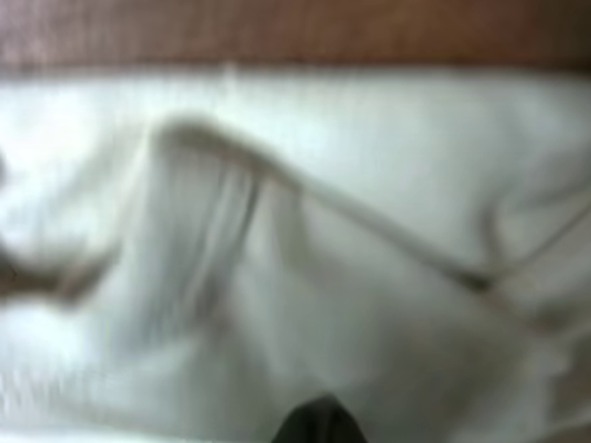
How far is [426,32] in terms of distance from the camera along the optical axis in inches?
3.05

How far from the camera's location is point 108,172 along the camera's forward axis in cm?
8.1

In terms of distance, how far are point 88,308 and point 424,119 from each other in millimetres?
60

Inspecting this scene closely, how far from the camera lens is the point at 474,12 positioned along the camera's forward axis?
7.7cm

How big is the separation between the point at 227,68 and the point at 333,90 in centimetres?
1.5

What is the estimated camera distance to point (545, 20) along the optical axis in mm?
77

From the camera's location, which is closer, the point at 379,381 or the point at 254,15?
the point at 254,15

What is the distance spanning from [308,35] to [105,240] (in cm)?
4.3

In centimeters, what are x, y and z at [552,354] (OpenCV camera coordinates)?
(4.5, 2.4, 9.1)

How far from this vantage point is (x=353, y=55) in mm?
79

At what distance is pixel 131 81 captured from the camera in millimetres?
77

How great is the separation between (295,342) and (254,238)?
2.1cm

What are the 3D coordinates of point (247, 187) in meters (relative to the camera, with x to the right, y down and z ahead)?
(-0.007, -0.005, 0.082)

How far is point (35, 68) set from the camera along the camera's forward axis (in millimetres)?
78

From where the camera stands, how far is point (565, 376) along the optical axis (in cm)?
9.2

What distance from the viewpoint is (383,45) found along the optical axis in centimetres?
7.8

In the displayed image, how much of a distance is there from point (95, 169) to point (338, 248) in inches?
1.52

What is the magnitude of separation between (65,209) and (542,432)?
0.09 m

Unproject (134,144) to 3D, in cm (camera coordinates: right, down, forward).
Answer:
(-2.3, -1.1, 8.0)
